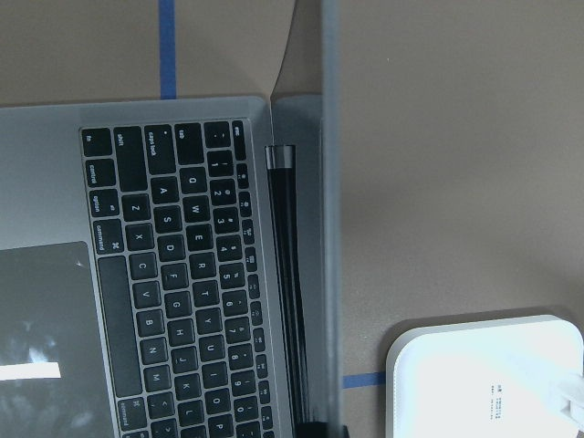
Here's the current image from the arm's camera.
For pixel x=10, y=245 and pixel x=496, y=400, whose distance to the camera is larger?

Pixel x=496, y=400

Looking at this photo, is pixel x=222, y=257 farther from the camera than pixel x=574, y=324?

No

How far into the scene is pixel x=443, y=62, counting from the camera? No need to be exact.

32 centimeters

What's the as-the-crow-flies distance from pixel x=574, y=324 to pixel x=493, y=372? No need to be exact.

9 centimeters

